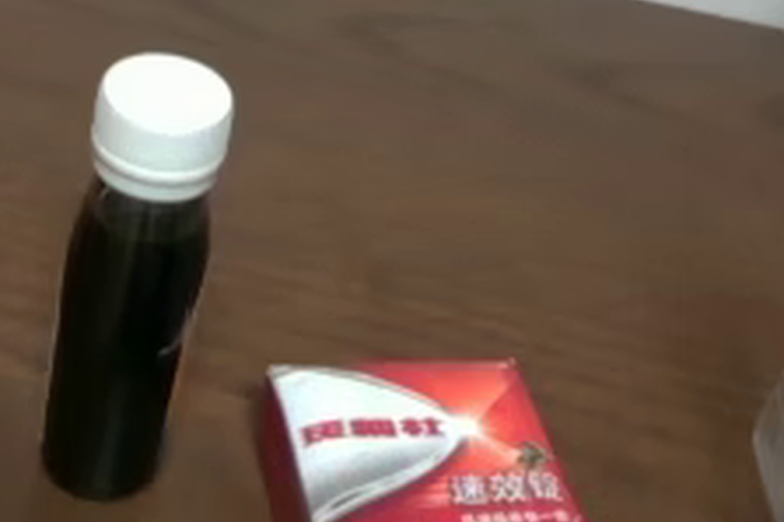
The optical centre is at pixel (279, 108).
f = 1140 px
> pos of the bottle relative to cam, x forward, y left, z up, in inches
(9.8, 1.2, -1.3)
